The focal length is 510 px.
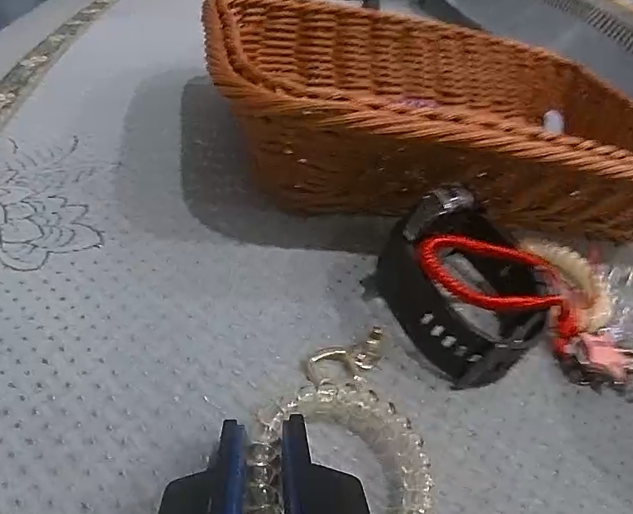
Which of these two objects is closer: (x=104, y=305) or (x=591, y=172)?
(x=104, y=305)

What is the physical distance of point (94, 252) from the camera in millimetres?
178

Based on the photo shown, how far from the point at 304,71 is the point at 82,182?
0.553ft

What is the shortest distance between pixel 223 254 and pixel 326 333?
51 millimetres

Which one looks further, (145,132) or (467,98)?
(467,98)

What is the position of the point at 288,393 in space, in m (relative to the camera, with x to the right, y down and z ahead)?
(-0.008, 0.039, 0.144)

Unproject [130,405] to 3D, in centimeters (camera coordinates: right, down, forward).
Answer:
(-5.2, 4.1, 13.1)

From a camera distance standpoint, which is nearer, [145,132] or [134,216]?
[134,216]

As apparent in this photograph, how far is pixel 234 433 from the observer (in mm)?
109

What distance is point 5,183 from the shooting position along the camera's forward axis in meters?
0.207

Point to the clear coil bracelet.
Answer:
(350, 449)

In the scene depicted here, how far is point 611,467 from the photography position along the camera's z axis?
144 millimetres

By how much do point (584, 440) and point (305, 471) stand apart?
111mm

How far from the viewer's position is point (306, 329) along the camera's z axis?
0.548 feet

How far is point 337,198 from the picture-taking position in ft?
0.686

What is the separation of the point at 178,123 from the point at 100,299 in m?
0.144

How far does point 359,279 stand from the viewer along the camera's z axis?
0.194 metres

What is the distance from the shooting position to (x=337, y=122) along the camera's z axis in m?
0.159
